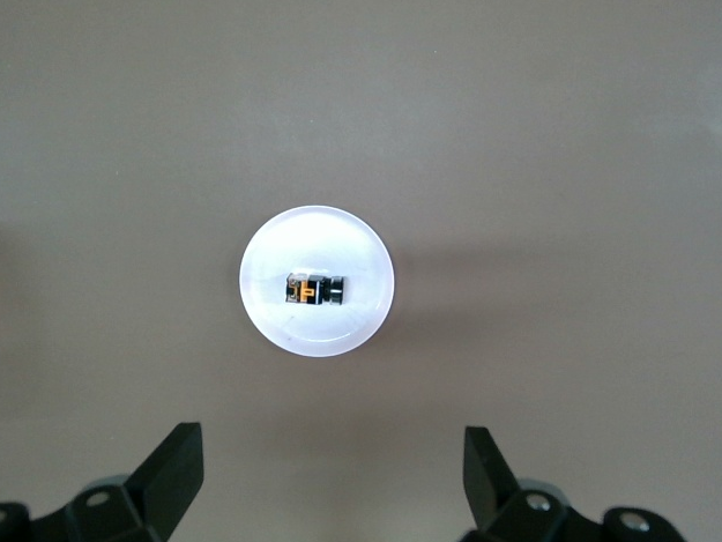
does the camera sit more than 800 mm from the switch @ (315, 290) no
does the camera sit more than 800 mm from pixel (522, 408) no
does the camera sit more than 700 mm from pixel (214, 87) no
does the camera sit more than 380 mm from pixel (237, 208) yes
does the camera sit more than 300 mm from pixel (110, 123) yes
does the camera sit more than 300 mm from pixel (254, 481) yes
